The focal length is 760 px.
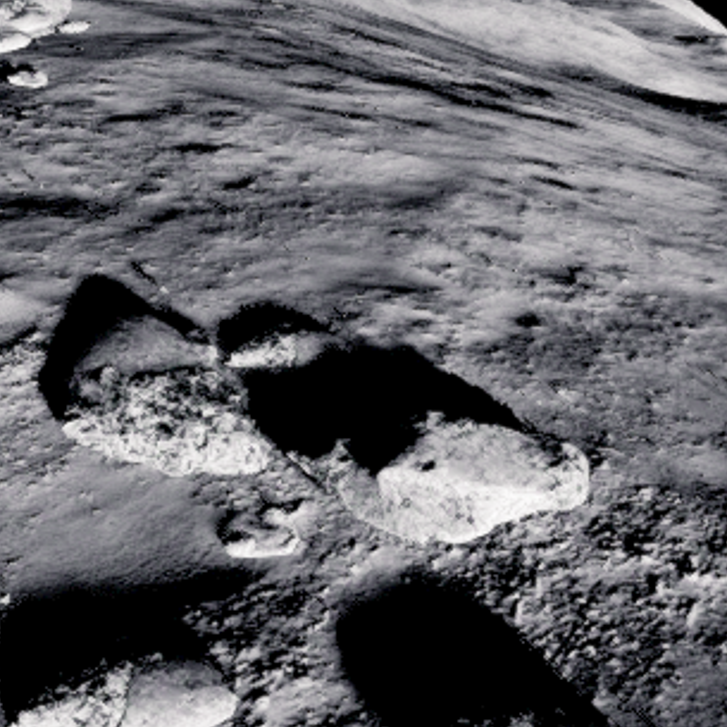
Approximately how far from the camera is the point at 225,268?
7.73 metres

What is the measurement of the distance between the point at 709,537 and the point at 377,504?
2416mm

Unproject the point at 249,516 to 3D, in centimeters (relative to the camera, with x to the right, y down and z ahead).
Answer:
(-77, 103, 496)

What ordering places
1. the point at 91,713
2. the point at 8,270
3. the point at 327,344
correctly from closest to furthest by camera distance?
the point at 91,713 < the point at 327,344 < the point at 8,270

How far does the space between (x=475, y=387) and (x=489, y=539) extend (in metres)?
1.74

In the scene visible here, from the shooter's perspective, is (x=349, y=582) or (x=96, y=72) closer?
(x=349, y=582)

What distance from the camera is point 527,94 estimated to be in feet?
68.1

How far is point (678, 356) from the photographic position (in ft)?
26.0

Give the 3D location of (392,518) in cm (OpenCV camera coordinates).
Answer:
(17, 98, 472)

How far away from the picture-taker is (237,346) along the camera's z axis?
6342 mm

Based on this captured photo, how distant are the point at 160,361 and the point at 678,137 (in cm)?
2235

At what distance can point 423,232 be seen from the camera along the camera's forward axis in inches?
358

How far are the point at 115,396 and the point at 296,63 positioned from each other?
10985 mm

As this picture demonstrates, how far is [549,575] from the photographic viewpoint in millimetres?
4941

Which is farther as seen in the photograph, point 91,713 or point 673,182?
point 673,182

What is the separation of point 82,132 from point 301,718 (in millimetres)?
8602

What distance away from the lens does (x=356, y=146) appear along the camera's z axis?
1119 cm

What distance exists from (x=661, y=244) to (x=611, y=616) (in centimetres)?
721

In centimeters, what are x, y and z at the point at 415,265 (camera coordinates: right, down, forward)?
(53, -101, 829)

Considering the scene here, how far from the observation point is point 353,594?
15.1 ft

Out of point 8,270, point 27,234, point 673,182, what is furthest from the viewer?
point 673,182

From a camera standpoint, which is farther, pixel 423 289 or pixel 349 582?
pixel 423 289

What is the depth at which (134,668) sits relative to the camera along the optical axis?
3.92m
